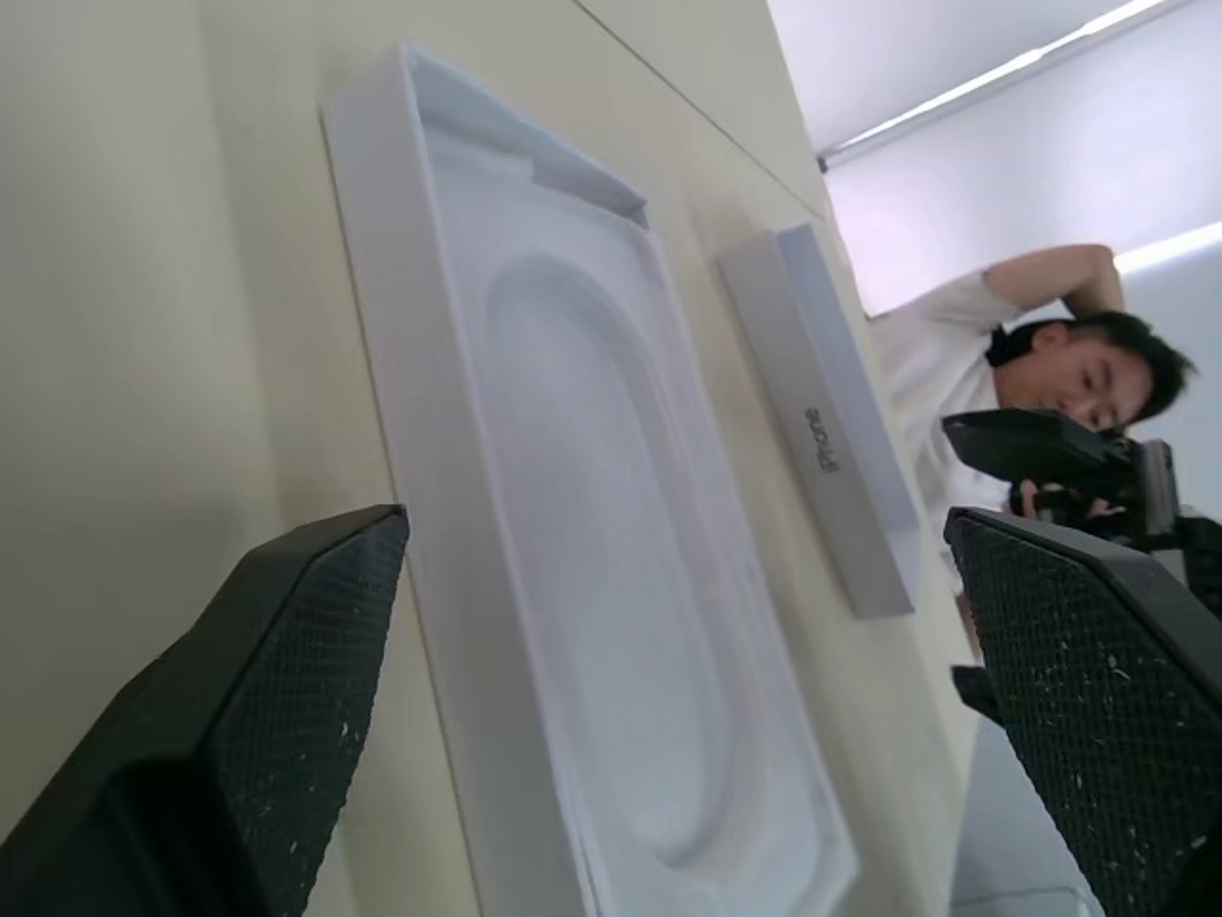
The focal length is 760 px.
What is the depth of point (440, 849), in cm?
11.4
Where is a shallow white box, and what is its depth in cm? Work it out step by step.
Position in the image: (778, 277)
Opposite edges: (762, 236), (907, 612)
Span in pixels = √((907 − 762)² + (612 − 236)²) = 403 px
Real span ≈ 19.3 cm
Distance = focal length × real span ÷ span in pixels = 760 × 19.3 ÷ 403 = 36.4 cm
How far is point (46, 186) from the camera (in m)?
0.099
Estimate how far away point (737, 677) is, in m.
0.220
